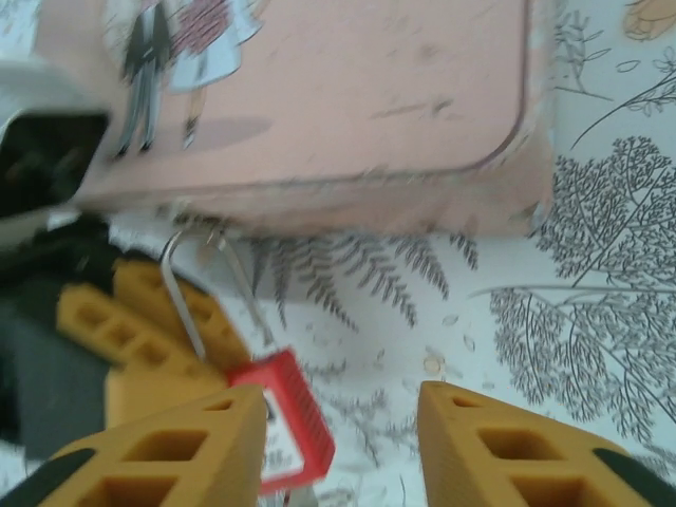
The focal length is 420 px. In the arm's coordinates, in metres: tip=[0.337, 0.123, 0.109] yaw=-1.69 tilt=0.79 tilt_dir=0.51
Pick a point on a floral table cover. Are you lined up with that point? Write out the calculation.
Floral table cover: at (552, 322)
Going straight down, the gripper lands at: (458, 362)
Gap right in the image ≈ 0.037 m
Gap up in the image ≈ 0.017 m
Image right, in the arm's axes = (cos(yaw), sin(yaw)) = (cos(-1.69), sin(-1.69)) = (-0.119, -0.993)
Image up, in the arm's axes = (-sin(yaw), cos(yaw)) = (0.993, -0.119)
Move = gap right × image right + gap up × image up = 0.037 × (-0.119, -0.993) + 0.017 × (0.993, -0.119) = (0.012, -0.039) m
Goal = tip + move = (0.337, 0.123) + (0.012, -0.039) = (0.349, 0.084) m
Length of the move = √(0.012² + (-0.039)²) = 0.041 m
Lined up (within 0.02 m)? 0.041 ≥ 0.02, so no
